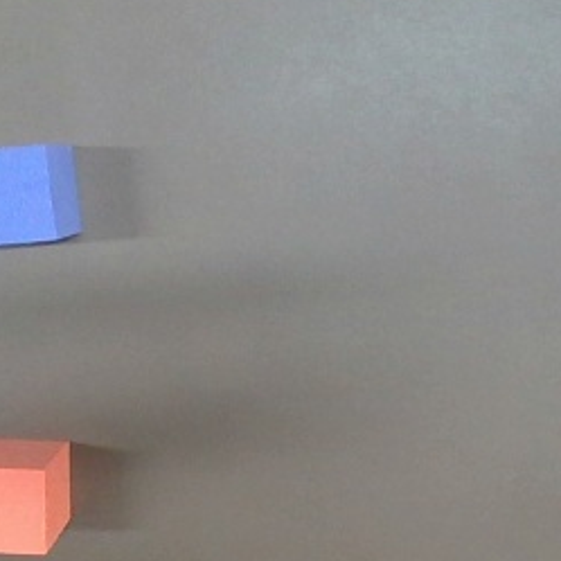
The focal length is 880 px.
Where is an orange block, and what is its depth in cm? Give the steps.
Pixel: (7, 483)
Endpoints: (12, 440), (12, 553)
Span in pixels = 553 − 440 = 113 px
Actual span ≈ 7.7 cm
Depth = focal length × actual span / span in pixels = 880 × 7.7 / 113 = 60.0 cm
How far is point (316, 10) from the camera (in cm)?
57.5
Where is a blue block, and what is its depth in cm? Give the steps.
Pixel: (19, 199)
Endpoints: (11, 146), (21, 245)
Span in pixels = √((21 − 11)² + (245 − 146)²) = 100 px
Actual span ≈ 6.1 cm
Depth = focal length × actual span / span in pixels = 880 × 6.1 / 100 = 53.7 cm
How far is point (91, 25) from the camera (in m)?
0.578
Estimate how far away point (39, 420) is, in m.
0.624
